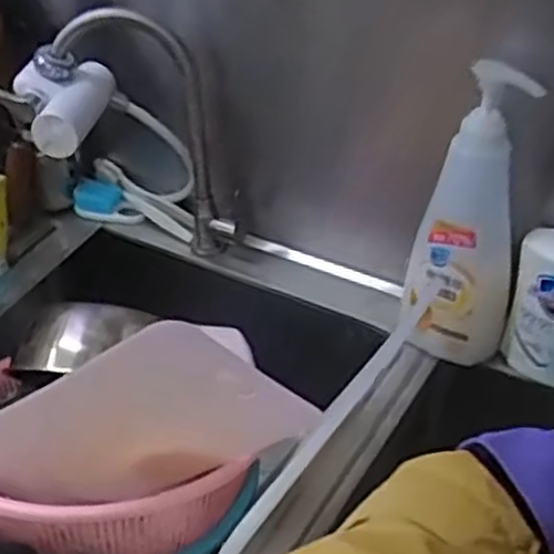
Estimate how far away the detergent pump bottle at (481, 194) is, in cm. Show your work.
Edge pixels: (498, 60), (444, 360)
Real size ≈ 27.1 cm
Size in pixels = √((498 − 444)² + (360 − 60)²) = 305 px
Focal length ≈ 830 px
Depth = focal length × real size / size in pixels = 830 × 27.1 / 305 = 73.7 cm
